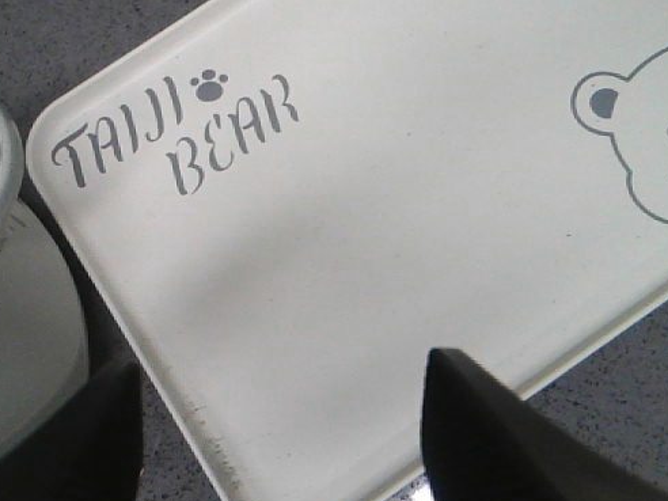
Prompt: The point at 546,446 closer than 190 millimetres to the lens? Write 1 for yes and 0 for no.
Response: 1

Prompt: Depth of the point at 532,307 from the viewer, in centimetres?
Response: 34.0 centimetres or so.

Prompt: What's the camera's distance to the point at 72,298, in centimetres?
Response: That's 31.0 centimetres.

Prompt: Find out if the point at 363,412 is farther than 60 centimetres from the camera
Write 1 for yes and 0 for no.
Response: 0

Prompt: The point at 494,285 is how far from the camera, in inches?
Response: Close to 13.5 inches.

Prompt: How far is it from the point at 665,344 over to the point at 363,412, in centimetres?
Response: It's about 14.9 centimetres.

